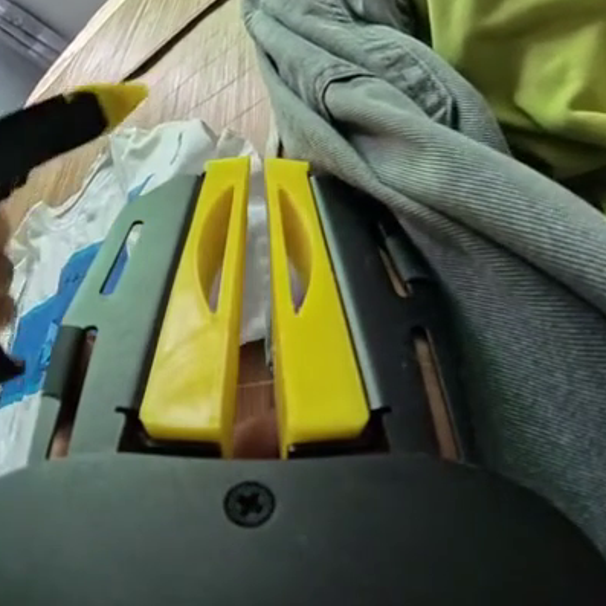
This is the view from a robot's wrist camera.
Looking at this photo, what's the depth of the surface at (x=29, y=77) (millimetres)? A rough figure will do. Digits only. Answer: 2085
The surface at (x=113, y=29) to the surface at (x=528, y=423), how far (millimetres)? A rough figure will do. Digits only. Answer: 1282
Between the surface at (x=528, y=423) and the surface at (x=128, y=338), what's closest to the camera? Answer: surface at (x=128, y=338)
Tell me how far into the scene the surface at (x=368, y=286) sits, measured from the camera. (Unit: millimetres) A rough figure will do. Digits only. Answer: 85
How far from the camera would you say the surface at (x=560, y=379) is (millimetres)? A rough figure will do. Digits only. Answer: 88
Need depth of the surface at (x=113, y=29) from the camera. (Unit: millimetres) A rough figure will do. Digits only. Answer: 938
